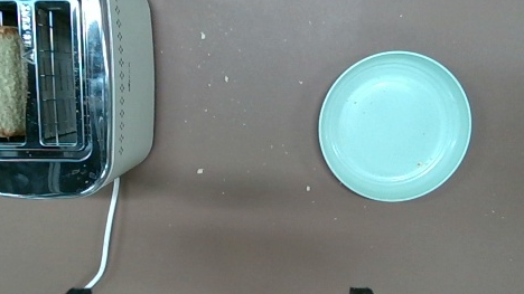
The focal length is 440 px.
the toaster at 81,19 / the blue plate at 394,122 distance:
15.8 inches.
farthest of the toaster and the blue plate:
The blue plate.
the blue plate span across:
7.8 inches.
